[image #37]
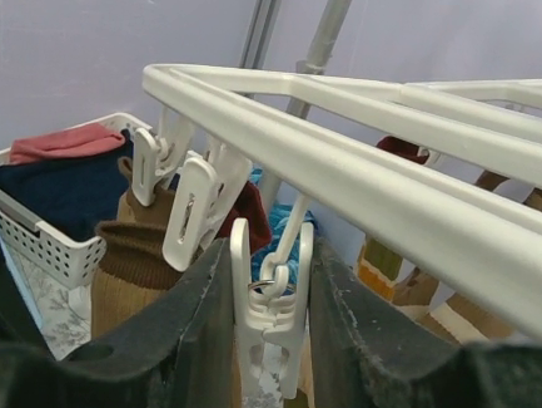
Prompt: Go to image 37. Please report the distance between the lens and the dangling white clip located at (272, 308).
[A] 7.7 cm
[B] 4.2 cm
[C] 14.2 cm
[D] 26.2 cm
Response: C

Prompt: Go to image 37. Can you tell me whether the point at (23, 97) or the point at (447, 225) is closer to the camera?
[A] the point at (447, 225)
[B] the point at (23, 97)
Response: A

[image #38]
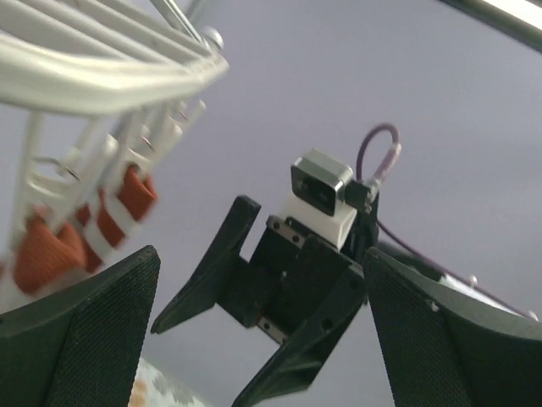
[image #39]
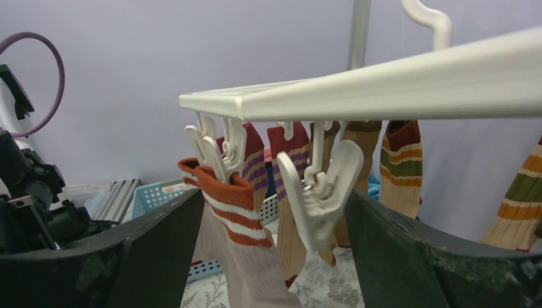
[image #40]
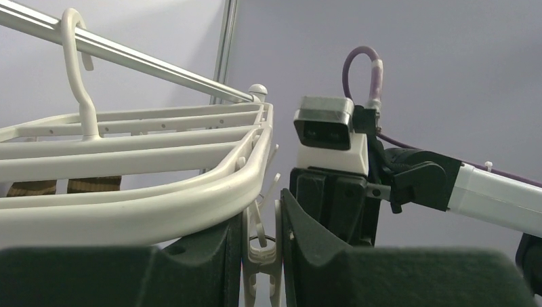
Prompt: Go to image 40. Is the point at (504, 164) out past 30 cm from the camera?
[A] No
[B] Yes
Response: B

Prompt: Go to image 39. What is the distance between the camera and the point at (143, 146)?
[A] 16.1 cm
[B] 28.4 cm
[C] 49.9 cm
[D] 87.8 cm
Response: D

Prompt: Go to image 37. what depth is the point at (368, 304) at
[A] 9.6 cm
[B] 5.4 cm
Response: A

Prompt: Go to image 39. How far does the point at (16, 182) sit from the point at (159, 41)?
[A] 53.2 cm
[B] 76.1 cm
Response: A

